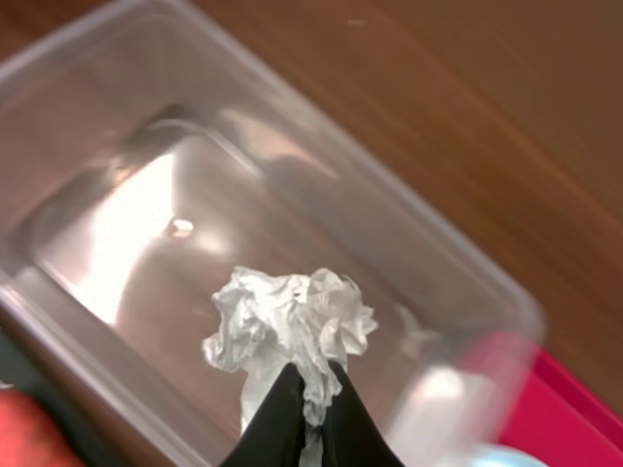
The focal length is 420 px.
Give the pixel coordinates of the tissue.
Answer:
(290, 318)

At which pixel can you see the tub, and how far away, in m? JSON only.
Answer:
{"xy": [135, 206], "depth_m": 0.316}

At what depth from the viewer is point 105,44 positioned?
0.874ft

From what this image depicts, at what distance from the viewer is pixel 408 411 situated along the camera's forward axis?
283 millimetres

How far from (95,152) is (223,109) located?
10.5 centimetres

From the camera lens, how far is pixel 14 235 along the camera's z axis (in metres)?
0.29

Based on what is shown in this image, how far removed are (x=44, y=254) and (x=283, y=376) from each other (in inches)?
10.88

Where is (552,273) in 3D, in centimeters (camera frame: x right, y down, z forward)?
(21.6, 3.6, 37.3)

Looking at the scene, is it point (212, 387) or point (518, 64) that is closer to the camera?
point (212, 387)

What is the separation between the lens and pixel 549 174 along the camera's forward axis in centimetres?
40.7

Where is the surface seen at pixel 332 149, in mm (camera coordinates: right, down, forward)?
(13, -52, 263)

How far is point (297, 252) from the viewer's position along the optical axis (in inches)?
12.96

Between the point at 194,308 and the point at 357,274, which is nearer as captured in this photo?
the point at 194,308

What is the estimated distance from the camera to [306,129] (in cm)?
26.6

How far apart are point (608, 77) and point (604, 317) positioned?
0.22m

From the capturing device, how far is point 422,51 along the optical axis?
42.2 centimetres

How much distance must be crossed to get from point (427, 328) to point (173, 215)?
21.4 centimetres

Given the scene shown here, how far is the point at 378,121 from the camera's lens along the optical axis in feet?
1.27
